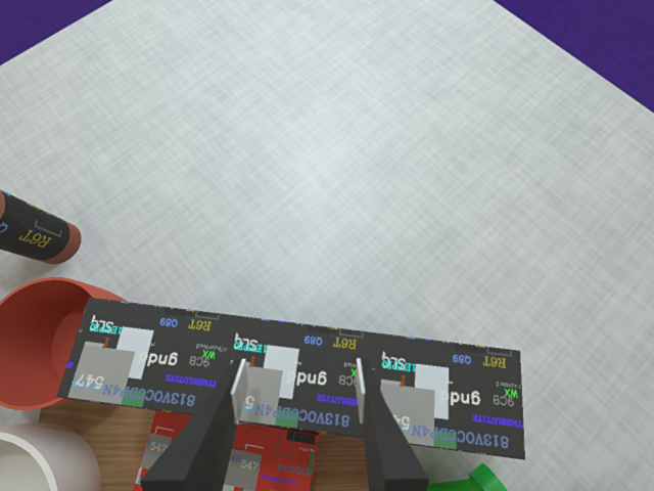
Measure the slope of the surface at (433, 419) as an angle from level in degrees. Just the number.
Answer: 0
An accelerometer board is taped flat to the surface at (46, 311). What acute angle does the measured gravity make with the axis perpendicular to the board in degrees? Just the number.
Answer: 84
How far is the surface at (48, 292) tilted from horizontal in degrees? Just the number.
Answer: 88
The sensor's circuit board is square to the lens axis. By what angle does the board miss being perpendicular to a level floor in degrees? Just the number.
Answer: 73
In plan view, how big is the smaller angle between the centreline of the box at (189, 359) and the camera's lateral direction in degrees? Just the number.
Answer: 7
